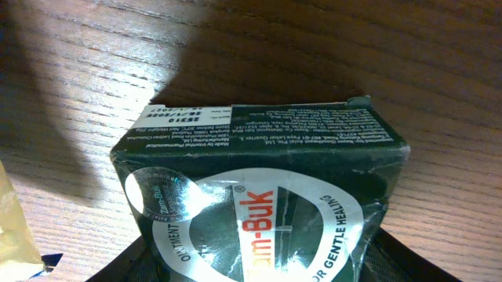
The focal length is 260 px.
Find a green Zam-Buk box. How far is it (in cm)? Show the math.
Position in the image: (259, 182)
Edges: (127, 197), (393, 187)
Size in pixels = √((393 − 127)² + (197 − 187)²) = 266 px
Real size ≈ 5.8 cm
Distance from the camera = focal length × real size / size in pixels = 260 × 5.8 / 266 = 5.7 cm
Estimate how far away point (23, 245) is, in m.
0.073
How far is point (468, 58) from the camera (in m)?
0.065
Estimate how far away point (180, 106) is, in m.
0.074
